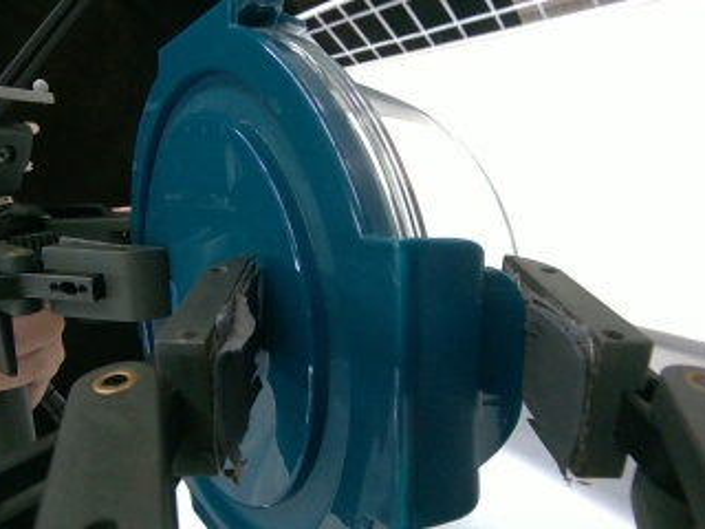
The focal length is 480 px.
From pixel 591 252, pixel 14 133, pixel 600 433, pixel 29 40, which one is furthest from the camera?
pixel 29 40

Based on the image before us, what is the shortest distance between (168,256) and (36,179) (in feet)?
3.410

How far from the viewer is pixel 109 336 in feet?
3.520

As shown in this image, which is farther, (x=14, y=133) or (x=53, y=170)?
(x=53, y=170)

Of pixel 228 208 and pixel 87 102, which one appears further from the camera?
pixel 87 102

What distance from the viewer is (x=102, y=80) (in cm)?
102.5

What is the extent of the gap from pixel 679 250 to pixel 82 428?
0.378 meters

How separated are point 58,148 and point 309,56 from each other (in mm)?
1124

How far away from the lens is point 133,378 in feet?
0.213

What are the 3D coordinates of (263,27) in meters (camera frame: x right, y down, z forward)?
(-0.018, -0.049, 0.098)

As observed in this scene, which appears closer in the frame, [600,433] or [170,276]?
[600,433]

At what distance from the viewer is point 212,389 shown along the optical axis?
69mm

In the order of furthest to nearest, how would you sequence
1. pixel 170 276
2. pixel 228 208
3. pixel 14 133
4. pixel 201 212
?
pixel 14 133
pixel 170 276
pixel 201 212
pixel 228 208

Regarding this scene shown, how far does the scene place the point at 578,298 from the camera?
0.262 ft

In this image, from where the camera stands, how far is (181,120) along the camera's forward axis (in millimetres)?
148

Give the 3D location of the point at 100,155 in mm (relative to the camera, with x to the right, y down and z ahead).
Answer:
(-575, -249, 1071)

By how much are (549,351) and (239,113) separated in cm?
7.9

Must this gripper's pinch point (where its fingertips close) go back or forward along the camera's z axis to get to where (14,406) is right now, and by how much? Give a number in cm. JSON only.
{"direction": "forward", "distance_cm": 11.4}

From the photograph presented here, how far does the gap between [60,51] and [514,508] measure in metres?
1.116

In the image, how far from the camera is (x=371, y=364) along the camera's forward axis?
75mm

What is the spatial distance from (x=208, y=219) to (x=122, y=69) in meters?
1.116

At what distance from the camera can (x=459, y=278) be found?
7.2 centimetres

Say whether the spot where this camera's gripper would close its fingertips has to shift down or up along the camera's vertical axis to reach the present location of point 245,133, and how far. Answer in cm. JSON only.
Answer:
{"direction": "up", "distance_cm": 3.4}

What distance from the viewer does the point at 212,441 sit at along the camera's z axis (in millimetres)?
70

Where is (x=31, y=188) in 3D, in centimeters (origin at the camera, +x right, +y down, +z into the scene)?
(-68.5, -16.3, 99.7)

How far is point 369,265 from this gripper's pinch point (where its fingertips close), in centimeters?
4.0

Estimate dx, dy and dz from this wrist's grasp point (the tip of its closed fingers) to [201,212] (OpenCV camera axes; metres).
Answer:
(-0.050, -0.022, 0.028)
